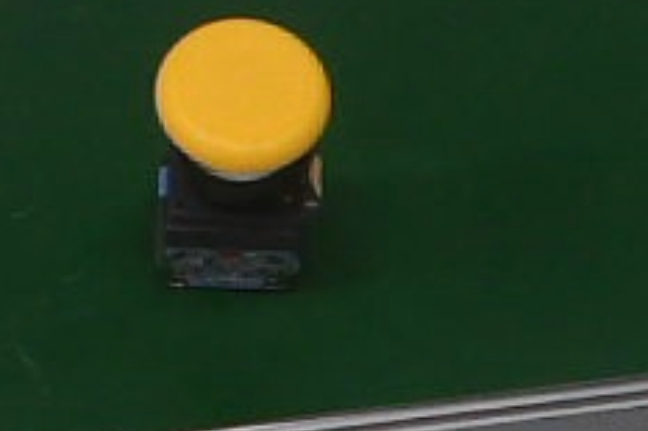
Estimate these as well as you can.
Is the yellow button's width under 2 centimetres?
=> No
